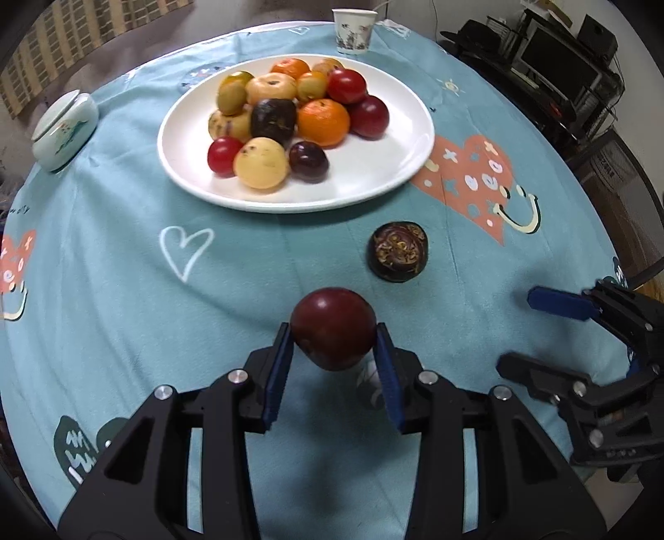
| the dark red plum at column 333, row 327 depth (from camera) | 10.2 centimetres |
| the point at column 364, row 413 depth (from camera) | 13.3 centimetres |
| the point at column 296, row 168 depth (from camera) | 17.1 centimetres |
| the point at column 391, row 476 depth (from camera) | 11.4 centimetres |
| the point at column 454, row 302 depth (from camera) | 16.5 centimetres |
